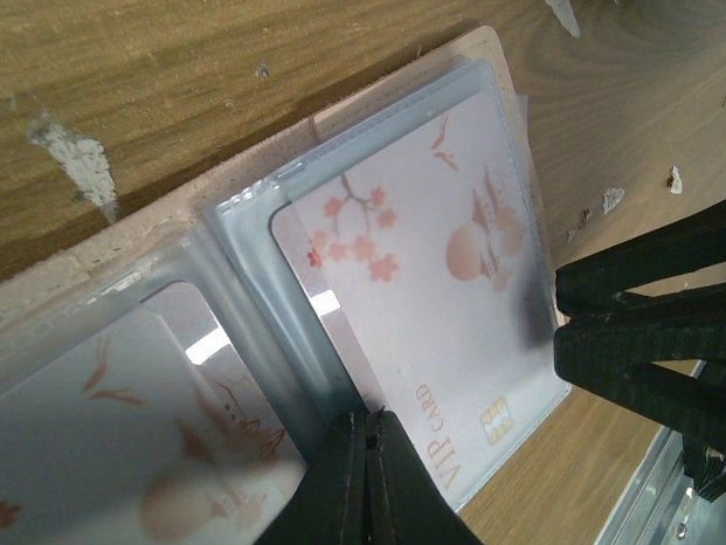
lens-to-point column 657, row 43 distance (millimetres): 180
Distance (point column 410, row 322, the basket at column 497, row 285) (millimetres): not in frame
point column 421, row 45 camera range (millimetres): 100
